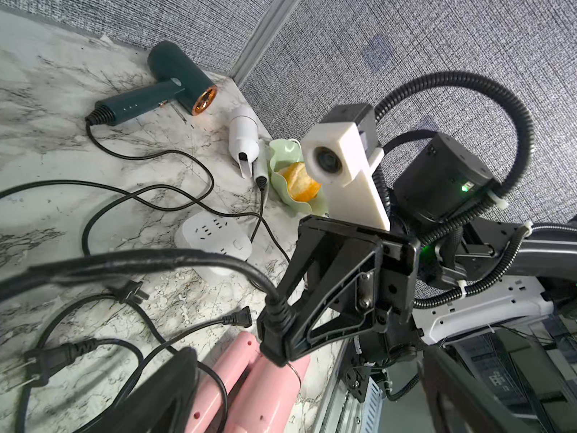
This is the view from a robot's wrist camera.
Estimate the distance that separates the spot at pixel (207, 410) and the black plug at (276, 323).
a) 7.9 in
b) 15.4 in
a) 7.9 in
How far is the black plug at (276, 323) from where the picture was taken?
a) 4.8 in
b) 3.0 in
a) 4.8 in
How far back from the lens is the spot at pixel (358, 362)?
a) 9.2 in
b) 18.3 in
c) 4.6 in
b) 18.3 in
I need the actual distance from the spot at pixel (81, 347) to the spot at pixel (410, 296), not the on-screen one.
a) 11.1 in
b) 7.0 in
a) 11.1 in
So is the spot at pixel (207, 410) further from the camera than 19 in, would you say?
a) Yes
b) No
b) No
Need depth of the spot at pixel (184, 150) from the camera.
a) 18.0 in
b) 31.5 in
a) 18.0 in
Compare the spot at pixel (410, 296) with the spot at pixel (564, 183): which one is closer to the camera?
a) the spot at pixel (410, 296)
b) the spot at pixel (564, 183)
a) the spot at pixel (410, 296)
